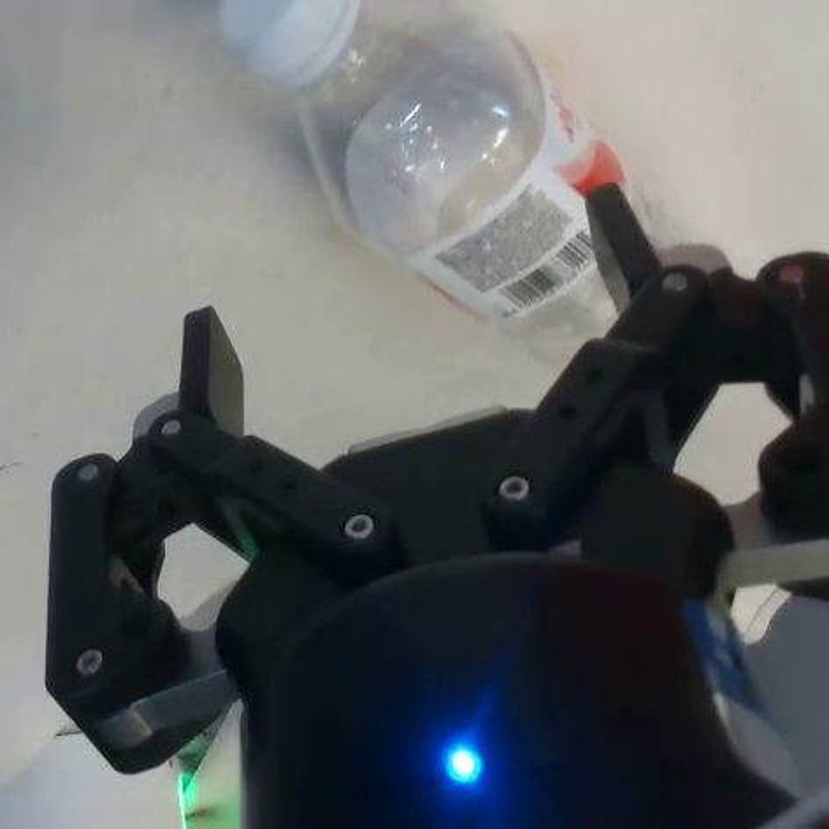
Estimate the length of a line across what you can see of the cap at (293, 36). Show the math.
True size ≈ 3.0 cm
Opposite edges: (223, 36), (350, 36)
Size in the image = 350 - 223 = 127 px
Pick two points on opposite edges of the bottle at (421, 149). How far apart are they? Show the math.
True size ≈ 6.4 cm
Opposite edges: (362, 234), (505, 32)
Size in the image = sqrt((505 - 362)^2 + (234 - 32)^2) = 247 px
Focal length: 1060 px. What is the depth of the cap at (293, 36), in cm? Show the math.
Depth = focal length * true size / size in the image = 1060 * 3.0 / 127 = 25.0 cm
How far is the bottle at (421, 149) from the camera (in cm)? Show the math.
Depth = focal length * true size / size in the image = 1060 * 6.4 / 247 = 27.5 cm
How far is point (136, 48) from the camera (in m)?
0.292
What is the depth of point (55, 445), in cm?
42.8
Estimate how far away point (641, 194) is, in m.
0.373
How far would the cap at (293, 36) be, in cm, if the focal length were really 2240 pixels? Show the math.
Depth = focal length * true size / size in the image = 2240 * 3.0 / 127 = 52.9 cm
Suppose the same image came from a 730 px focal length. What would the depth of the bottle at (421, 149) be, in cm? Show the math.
Depth = focal length * true size / size in the image = 730 * 6.4 / 247 = 18.9 cm
